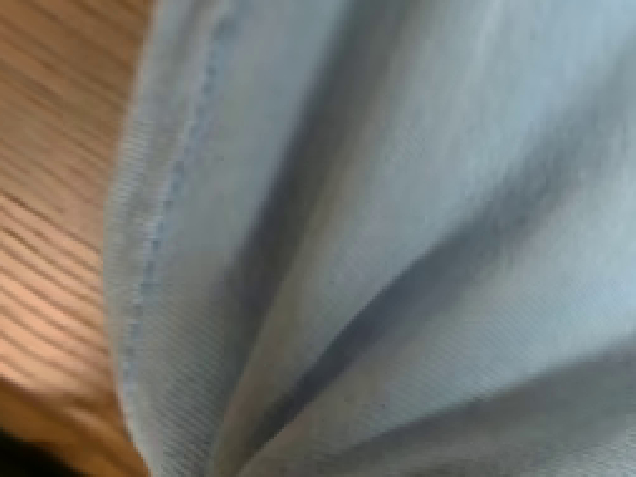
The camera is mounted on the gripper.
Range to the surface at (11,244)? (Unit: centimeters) Looks like 26.3 centimeters.
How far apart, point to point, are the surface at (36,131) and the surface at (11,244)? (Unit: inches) Just about 1.6 inches.
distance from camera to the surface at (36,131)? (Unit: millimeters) That's 250 millimeters.
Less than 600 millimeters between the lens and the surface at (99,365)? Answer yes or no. Yes
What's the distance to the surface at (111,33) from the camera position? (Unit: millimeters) About 241 millimeters.
